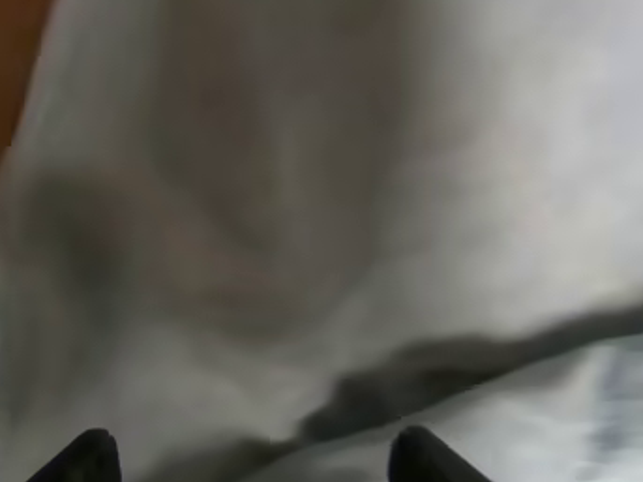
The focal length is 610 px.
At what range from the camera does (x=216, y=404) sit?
130 mm

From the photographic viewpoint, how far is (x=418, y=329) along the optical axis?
143mm

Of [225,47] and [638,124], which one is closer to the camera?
[225,47]

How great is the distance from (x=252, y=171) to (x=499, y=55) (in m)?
0.064

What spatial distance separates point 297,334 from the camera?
0.135 meters

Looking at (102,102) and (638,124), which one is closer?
(102,102)

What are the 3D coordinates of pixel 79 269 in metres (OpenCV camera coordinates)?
(-0.050, 0.006, 0.120)

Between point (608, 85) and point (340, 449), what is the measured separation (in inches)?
4.23

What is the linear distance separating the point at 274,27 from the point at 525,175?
0.223 ft

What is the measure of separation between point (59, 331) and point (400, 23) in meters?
0.099

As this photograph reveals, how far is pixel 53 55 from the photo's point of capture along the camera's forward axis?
116 millimetres

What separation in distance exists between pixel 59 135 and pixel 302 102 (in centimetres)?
5.1

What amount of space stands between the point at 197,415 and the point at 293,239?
43 mm

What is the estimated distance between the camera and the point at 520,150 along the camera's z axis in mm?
148

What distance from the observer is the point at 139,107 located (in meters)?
0.122

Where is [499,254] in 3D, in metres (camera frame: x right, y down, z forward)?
(0.041, 0.003, 0.148)

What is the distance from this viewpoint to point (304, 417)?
13.7 centimetres

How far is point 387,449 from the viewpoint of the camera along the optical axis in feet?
0.461

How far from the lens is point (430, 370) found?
14.5 cm

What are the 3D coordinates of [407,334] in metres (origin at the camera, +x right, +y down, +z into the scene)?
(0.019, 0.022, 0.143)

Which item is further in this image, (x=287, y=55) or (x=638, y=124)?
(x=638, y=124)
